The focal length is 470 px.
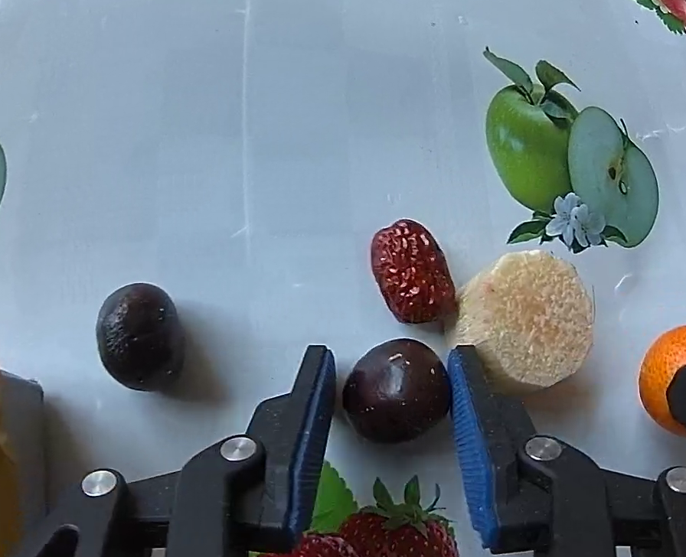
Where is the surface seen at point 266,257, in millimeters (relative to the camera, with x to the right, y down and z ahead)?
(-22, -6, 133)

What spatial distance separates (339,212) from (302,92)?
4.1cm

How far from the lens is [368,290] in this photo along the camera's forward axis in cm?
13.7

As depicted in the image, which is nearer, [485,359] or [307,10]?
[485,359]

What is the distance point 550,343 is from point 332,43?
0.117 metres

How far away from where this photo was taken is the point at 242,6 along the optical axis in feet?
0.457

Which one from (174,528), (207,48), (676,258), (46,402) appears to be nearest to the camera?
(174,528)

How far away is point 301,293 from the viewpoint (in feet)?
0.437

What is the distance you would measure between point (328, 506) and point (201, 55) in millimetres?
140

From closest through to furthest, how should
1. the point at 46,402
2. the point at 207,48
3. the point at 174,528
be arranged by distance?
the point at 174,528
the point at 46,402
the point at 207,48

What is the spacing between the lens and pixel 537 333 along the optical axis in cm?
11.6

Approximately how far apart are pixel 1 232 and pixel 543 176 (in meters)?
0.184

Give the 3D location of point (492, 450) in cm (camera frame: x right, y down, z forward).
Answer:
(2.6, 3.2, 7.9)

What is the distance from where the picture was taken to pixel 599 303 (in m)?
0.151

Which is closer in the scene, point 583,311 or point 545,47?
point 583,311

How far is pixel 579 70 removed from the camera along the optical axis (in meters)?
0.172

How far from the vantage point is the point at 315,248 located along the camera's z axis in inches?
5.36

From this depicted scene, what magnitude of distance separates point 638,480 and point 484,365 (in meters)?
0.055

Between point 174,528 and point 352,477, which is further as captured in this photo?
point 352,477

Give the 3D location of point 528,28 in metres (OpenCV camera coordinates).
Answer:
(0.078, -0.106, 0.169)

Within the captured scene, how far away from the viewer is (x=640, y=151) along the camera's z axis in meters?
0.173

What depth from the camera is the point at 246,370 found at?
126 millimetres

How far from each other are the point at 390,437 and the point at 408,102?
0.344 ft
